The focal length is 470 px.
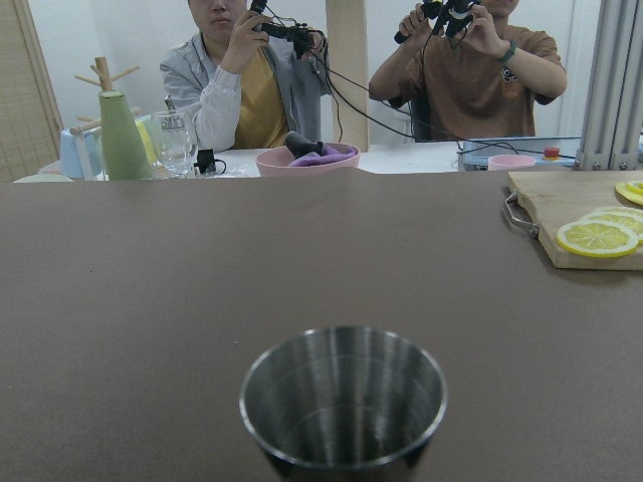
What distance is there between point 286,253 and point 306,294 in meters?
0.085

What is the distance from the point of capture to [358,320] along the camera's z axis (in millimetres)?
342

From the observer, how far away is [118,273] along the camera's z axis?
441 mm

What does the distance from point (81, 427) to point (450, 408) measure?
0.675ft

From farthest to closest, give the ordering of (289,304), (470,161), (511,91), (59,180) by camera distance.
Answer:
(511,91)
(470,161)
(59,180)
(289,304)

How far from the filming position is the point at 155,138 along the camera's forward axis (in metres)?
0.919

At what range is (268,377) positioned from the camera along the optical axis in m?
0.122

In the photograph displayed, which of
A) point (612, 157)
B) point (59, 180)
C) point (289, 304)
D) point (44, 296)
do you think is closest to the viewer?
point (289, 304)

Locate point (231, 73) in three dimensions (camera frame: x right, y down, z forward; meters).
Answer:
(-0.253, -0.475, 1.306)

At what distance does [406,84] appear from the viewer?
163.0 centimetres

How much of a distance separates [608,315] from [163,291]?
0.346 meters

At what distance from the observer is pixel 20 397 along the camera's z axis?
28.8cm

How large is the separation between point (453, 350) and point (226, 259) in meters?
0.241

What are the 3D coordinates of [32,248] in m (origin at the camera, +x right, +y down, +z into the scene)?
(-0.319, 0.005, 0.514)

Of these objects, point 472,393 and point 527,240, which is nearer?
point 472,393

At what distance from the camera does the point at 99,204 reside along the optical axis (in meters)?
0.652

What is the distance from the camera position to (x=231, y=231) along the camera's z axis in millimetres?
521

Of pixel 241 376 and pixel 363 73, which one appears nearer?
pixel 241 376

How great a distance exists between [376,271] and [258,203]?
245 mm

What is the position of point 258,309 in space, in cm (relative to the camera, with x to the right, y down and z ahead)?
(-5.0, 5.2, 36.5)

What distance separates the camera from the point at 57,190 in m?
0.737

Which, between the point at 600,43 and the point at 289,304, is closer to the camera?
the point at 289,304

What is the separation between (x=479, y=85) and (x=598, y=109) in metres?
1.043
